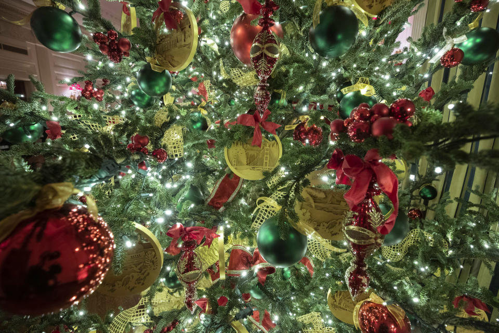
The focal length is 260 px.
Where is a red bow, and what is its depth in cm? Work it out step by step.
Position in the image: (365, 178)
Edges: (336, 149), (397, 213)
Span in pixels = √((397 - 336)² + (213 - 149)²) = 88 px
Physical span ≈ 15.3 cm
Depth = focal length × physical span / span in pixels = 260 × 15.3 / 88 = 45.2 cm
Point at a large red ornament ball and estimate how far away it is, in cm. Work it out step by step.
Position in the image: (247, 36)
Edges: (233, 51), (259, 15)
Span in pixels = √((259 - 233)² + (51 - 15)²) = 44 px
Physical span ≈ 11.7 cm
Depth = focal length × physical span / span in pixels = 260 × 11.7 / 44 = 69.1 cm
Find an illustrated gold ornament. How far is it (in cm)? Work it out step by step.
Position in the image: (136, 267)
Edges: (115, 295), (157, 238)
Span in pixels = √((157 - 115)² + (295 - 238)²) = 71 px
Physical span ≈ 17.4 cm
Depth = focal length × physical span / span in pixels = 260 × 17.4 / 71 = 63.7 cm
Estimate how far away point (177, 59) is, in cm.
70.5
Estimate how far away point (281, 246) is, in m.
0.574
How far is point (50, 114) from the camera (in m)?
0.884
